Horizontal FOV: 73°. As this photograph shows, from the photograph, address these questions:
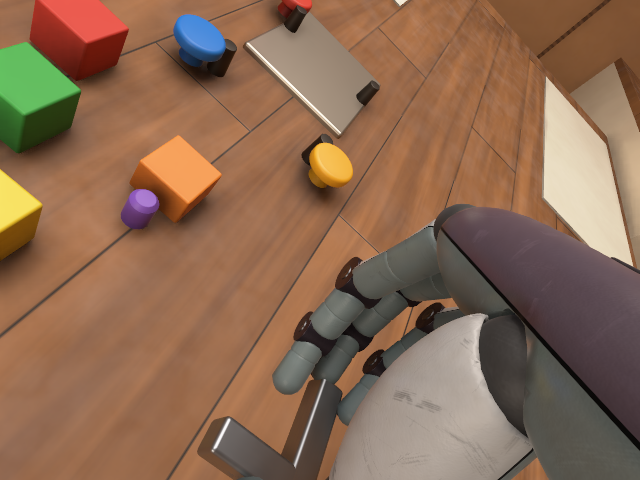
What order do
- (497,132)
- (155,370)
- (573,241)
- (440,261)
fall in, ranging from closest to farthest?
(573,241) < (440,261) < (155,370) < (497,132)

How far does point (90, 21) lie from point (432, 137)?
48.7 centimetres

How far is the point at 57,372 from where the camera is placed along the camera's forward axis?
240 mm

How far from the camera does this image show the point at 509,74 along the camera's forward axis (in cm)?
111.4

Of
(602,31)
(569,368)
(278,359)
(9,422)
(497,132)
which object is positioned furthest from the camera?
(602,31)

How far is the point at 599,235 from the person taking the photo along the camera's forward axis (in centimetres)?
90.6

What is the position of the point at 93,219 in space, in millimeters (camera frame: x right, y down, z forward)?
(-153, -14, 293)

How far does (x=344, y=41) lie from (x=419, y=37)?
274mm

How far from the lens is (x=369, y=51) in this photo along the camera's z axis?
680mm

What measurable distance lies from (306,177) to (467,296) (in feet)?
1.175

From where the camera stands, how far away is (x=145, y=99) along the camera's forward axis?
1.211 feet

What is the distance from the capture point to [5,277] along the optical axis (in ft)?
0.811

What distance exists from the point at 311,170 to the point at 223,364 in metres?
0.219

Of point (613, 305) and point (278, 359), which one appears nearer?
point (613, 305)

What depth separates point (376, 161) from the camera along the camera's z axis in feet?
1.768

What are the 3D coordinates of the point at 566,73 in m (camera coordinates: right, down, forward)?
(1.150, -0.777, 2.024)

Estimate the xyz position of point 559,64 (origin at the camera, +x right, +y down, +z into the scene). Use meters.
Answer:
(1.112, -0.815, 2.014)

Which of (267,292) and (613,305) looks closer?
(613,305)

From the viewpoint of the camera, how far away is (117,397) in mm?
252

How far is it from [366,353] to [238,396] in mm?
129

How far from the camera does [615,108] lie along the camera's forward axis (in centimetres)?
157.9

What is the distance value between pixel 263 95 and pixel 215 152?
11.6cm

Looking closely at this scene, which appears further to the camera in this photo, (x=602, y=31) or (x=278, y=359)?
(x=602, y=31)
